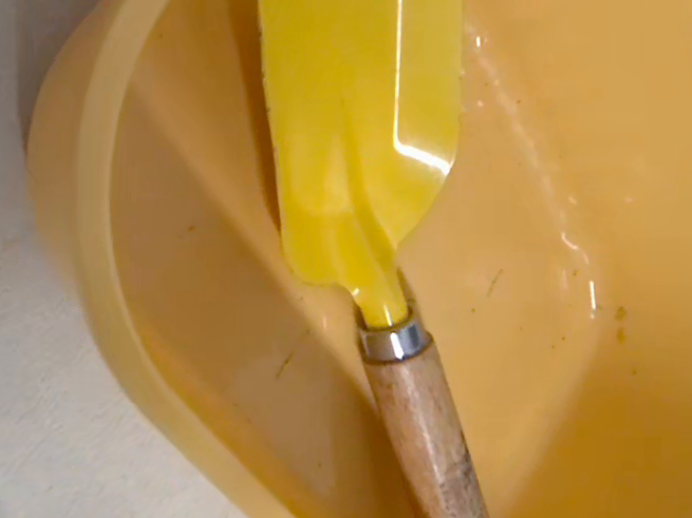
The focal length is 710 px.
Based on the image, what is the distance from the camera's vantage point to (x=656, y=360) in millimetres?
276

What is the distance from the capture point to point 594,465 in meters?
0.271

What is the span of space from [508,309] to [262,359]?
10.2 cm

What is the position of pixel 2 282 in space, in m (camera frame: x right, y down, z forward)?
(-0.078, 0.005, 0.149)

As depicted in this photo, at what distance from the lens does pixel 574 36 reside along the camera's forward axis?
218 millimetres

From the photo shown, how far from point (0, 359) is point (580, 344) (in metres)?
0.213

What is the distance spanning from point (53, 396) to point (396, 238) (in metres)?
0.091

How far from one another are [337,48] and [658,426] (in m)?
0.177

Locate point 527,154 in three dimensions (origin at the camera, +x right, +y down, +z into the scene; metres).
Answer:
(0.057, -0.034, 0.254)

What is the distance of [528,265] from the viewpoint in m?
0.266

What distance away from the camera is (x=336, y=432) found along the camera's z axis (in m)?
0.218

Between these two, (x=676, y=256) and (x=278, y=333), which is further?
(x=676, y=256)

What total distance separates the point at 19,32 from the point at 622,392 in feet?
0.764

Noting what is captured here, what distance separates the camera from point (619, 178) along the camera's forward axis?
251 millimetres

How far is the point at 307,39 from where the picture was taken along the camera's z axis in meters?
0.164

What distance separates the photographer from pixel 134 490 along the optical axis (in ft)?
0.594

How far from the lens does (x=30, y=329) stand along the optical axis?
0.155 m

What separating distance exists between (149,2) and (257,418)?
0.129 metres

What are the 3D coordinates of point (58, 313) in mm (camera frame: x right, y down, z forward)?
(-69, 12, 159)

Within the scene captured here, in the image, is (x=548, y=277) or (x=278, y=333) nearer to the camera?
(x=278, y=333)
